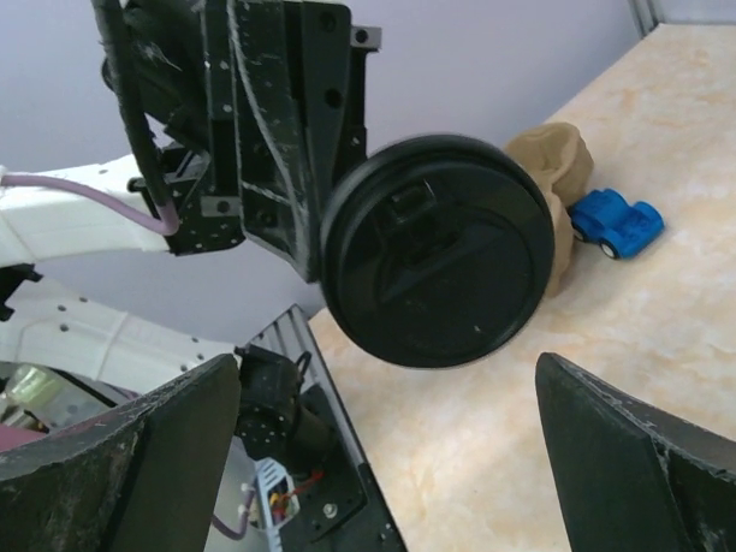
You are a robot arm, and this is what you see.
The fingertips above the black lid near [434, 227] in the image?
No.
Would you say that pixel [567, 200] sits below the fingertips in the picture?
No.
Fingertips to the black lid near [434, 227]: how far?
5.1 centimeters.
